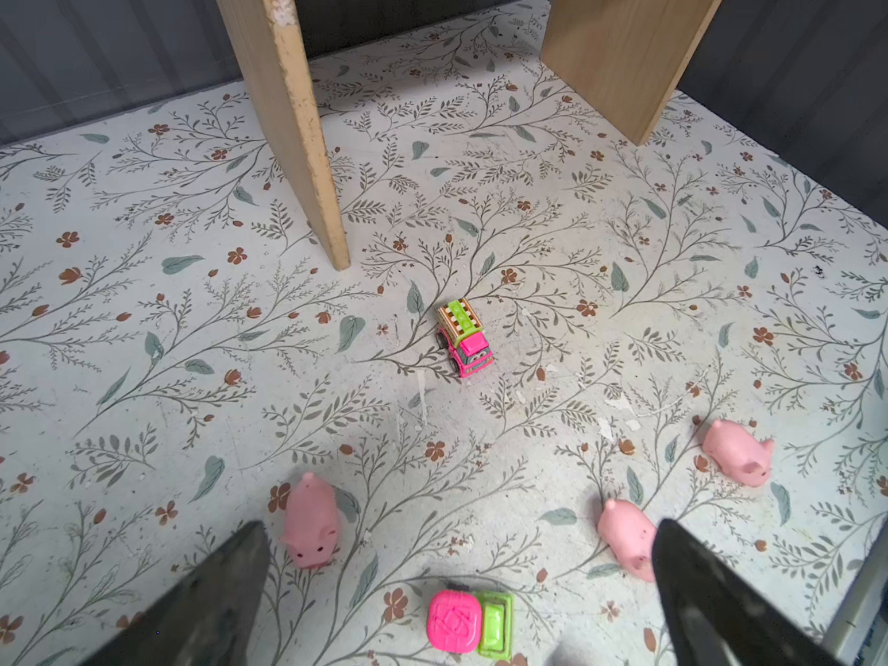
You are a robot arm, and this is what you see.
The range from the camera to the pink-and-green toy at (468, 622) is 20.3 cm.
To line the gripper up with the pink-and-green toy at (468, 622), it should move 0.6 cm to the right and 13.5 cm down.
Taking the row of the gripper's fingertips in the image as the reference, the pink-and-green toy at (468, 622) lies below it.
